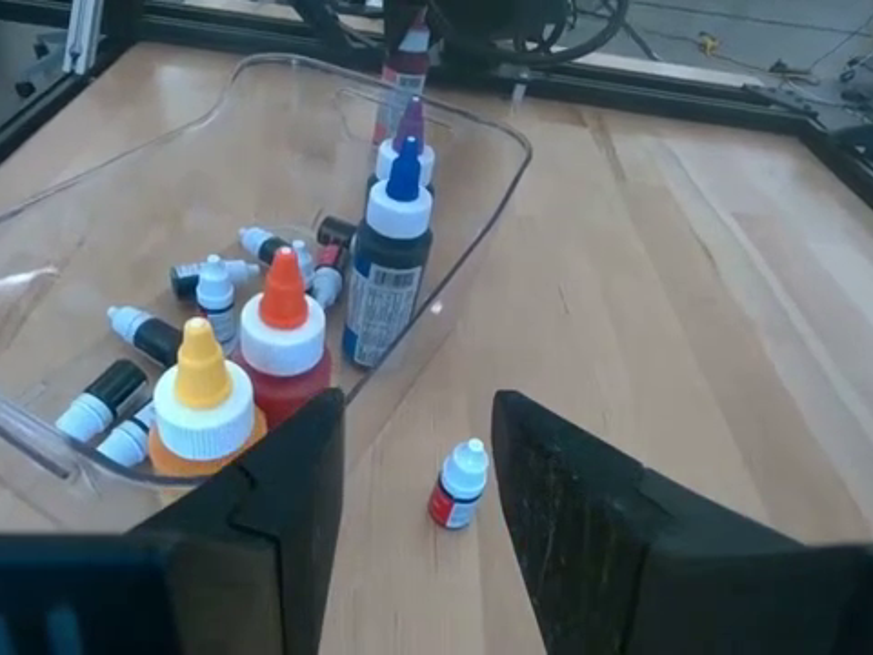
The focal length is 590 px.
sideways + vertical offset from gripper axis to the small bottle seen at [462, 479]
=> 1.0 inches right, then 3.1 inches down
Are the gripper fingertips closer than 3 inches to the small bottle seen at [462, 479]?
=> No
